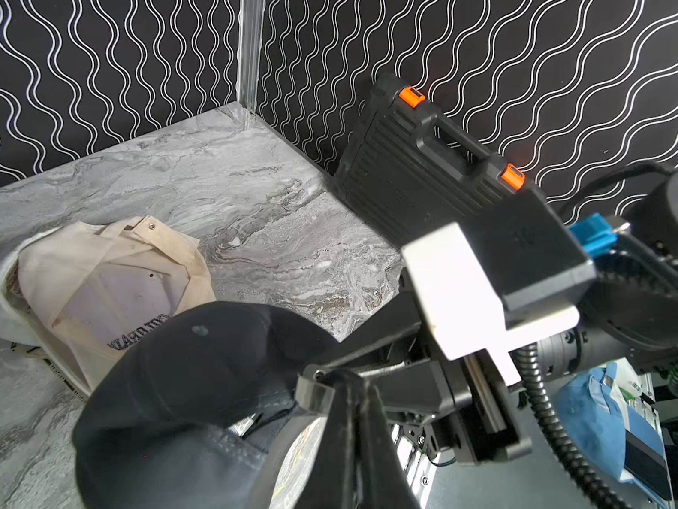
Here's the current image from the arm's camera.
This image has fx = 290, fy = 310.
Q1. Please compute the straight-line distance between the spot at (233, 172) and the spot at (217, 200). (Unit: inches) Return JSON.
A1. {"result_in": 3.3}

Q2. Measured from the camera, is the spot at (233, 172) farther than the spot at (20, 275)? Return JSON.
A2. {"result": true}

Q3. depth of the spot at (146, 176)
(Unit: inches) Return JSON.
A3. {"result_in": 22.7}

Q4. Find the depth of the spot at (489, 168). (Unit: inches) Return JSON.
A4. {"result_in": 18.4}

